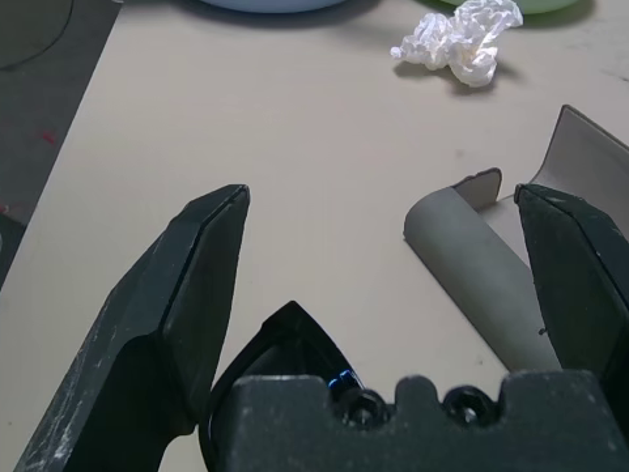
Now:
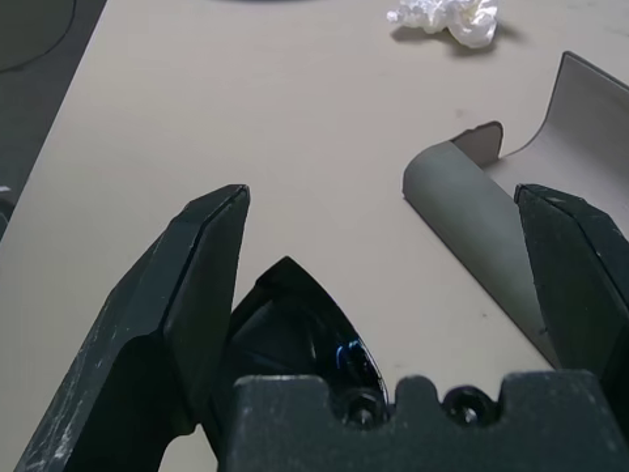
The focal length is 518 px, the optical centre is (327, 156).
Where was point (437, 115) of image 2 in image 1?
[437, 155]
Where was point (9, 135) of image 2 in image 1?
[0, 135]
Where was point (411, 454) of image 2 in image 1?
on the gripper
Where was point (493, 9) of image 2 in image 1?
[494, 50]
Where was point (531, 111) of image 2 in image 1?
[528, 154]
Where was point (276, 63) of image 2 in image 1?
[281, 95]
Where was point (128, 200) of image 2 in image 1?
[135, 233]
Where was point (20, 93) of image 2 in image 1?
[12, 93]
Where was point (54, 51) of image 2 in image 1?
[49, 52]
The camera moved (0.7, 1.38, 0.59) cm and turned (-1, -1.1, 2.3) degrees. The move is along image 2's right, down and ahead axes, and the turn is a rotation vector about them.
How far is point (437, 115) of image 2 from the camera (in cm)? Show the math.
In image 1: (437, 155)
Lens distortion: small
Without the rotation = (437, 155) rotated by (1, 1.1, -2.3) degrees = (447, 141)
Shift in y = 141 - 115 = 26 px
Pixels from centre = 141 - 156 = -15 px
Depth = (focal length * move down - pixels from centre * move ahead) / shift = (518 * 1.38 - (-15) * 0.59) / 26 = (714.84 - (-8.85)) / 26 = 723.69 / 26 = 27.8 cm
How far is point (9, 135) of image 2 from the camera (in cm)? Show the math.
In image 1: (0, 135)
Lens distortion: small
Without the rotation = (0, 135) rotated by (1, 1.1, -2.3) degrees = (13, 139)
Shift in x = 13 - 9 = 4 px, too small to triangulate
Depth: about 149.9 cm
